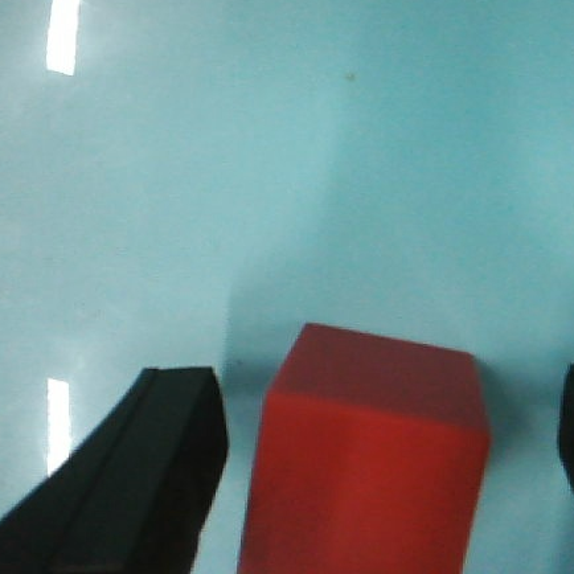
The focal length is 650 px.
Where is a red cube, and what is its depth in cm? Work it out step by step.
Pixel: (373, 442)
Opposite edges: (258, 445), (480, 481)
Size in the image = √((480 − 258)² + (481 − 445)²) = 225 px
Real size ≈ 3.5 cm
Distance from the camera = focal length × real size ÷ size in the image = 650 × 3.5 ÷ 225 = 10.1 cm
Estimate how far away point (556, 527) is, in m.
0.140
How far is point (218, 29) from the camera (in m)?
0.137
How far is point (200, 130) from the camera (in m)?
0.145
